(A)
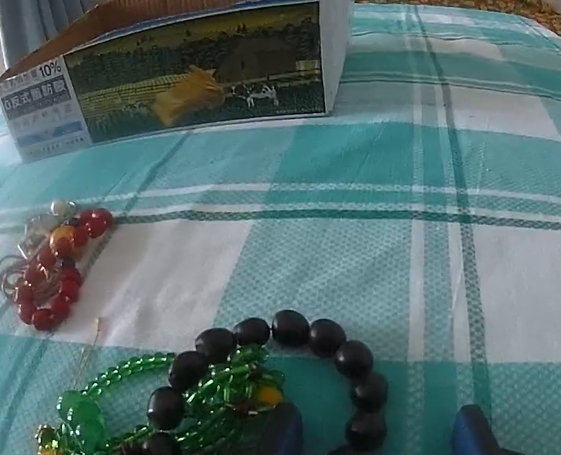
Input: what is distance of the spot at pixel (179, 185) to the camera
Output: 239 mm.
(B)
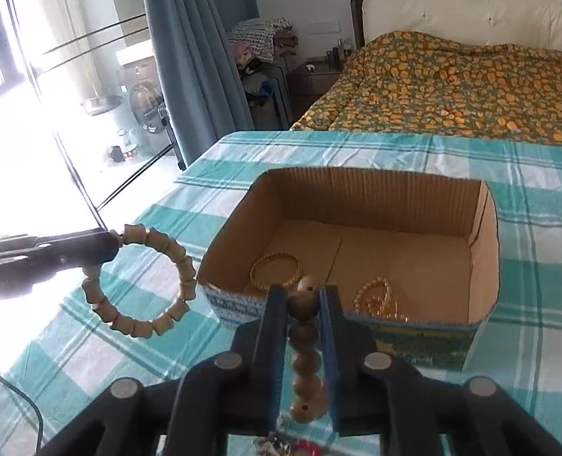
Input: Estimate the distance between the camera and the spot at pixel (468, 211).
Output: 378 mm.
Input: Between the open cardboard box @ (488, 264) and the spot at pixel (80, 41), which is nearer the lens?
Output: The open cardboard box @ (488, 264).
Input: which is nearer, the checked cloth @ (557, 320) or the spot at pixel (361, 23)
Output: The checked cloth @ (557, 320).
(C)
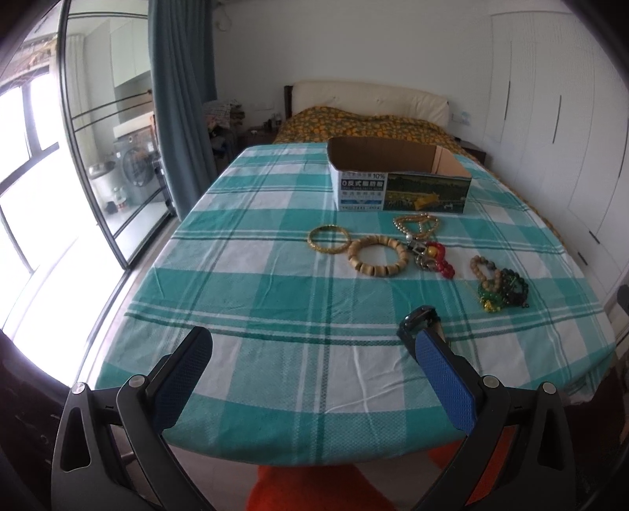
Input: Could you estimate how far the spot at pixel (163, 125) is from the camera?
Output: 1305 mm.
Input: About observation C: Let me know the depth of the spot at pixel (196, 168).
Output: 1662 mm.
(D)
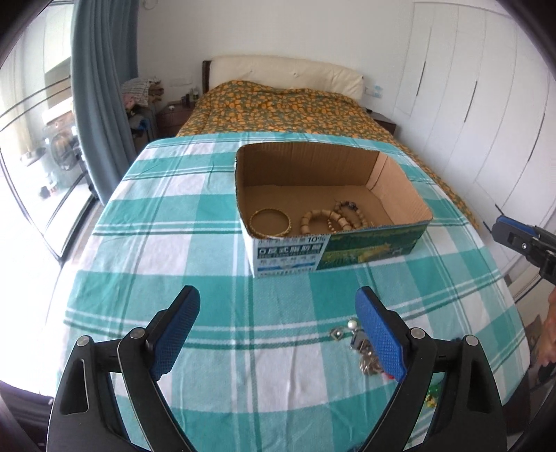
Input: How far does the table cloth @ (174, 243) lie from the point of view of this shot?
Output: 303 mm.
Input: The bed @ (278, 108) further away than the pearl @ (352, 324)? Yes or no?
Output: Yes.
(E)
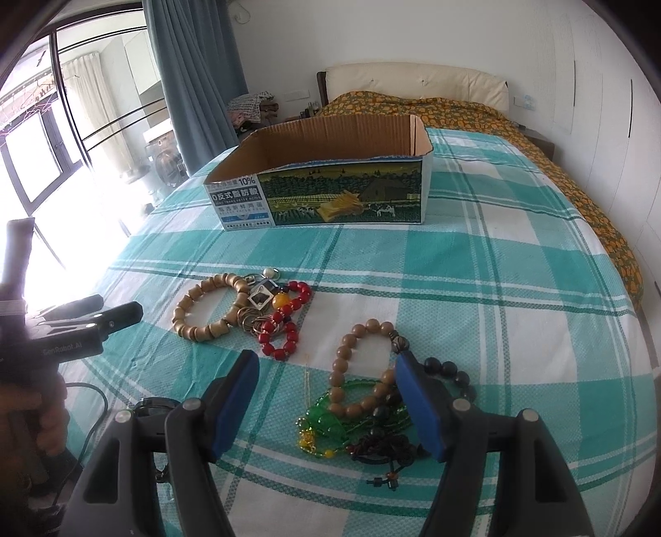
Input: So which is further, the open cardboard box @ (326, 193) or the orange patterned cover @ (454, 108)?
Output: The orange patterned cover.
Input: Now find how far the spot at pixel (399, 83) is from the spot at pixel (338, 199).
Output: 2135 mm.
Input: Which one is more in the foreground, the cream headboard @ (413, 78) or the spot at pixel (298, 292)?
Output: The spot at pixel (298, 292).
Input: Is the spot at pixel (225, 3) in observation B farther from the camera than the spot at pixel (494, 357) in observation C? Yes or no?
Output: Yes.
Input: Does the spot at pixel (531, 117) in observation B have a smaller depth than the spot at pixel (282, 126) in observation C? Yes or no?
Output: Yes.
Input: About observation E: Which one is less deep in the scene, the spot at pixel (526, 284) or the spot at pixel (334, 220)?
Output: The spot at pixel (526, 284).
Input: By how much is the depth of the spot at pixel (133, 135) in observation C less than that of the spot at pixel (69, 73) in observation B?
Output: 663 mm.
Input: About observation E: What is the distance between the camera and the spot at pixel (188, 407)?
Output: 68 mm.
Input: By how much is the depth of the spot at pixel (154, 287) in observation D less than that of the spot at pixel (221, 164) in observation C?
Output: 1857 mm.
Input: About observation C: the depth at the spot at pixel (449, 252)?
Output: 351 mm.
